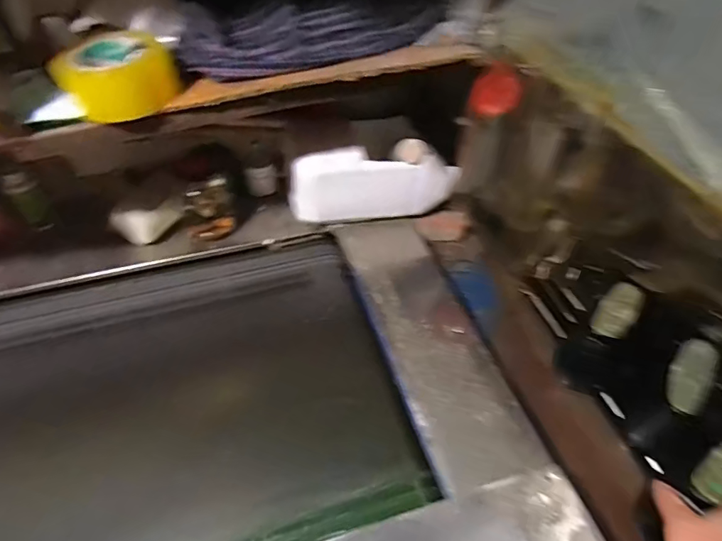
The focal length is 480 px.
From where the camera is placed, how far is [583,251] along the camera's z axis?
79.1 centimetres

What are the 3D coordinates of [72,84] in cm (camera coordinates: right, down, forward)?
(-32.2, -20.8, 55.9)

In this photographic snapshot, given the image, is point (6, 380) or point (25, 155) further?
point (6, 380)

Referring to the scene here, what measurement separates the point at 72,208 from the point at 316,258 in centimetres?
47.0

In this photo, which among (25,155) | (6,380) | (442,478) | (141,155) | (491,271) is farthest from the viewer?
(141,155)

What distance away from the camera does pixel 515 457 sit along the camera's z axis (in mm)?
530

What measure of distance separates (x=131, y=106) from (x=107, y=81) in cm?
3.4

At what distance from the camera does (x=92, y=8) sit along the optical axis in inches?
27.69

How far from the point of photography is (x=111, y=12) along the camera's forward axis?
71.5 centimetres

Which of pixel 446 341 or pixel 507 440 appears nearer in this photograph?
pixel 507 440

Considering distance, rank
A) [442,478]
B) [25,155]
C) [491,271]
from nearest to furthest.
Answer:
[442,478], [25,155], [491,271]

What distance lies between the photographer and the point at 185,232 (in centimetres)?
82.9

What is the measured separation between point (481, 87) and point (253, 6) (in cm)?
33.6

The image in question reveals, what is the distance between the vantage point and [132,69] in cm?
55.5

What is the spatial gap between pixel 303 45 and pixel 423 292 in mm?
385

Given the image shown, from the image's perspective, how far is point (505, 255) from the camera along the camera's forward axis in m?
0.830

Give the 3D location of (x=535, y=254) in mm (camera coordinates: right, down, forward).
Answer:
(295, -26, 798)

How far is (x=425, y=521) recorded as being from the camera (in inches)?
18.49

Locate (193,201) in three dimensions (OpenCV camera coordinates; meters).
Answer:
(-0.268, -0.110, 0.786)

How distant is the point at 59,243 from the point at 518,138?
2.639 ft

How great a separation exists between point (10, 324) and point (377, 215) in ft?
1.902

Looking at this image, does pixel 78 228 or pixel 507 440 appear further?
pixel 78 228

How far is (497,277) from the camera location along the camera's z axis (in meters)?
0.825
